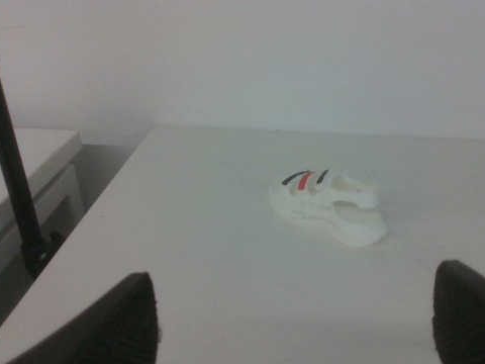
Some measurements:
(1) State whether the black pole @ (6, 143) appears left or right of the gripper.
Solution: left
(2) In the approach direction, what's the distance between the fingertips and the black pole @ (6, 143)? A rough figure will do.
Solution: 0.28 m
